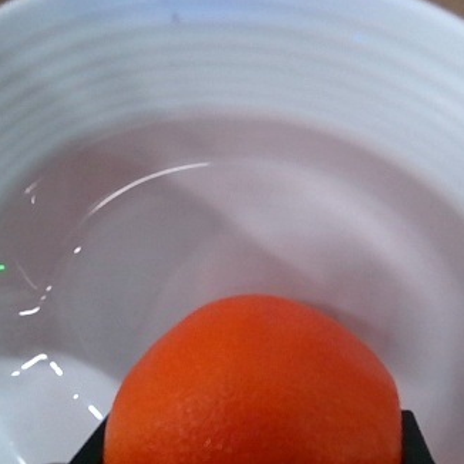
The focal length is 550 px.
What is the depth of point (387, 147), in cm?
12.6
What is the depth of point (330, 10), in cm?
10.2
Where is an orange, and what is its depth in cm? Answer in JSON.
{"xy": [254, 443], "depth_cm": 11.3}
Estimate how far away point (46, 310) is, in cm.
17.4
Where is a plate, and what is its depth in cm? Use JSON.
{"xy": [155, 137], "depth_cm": 14.3}
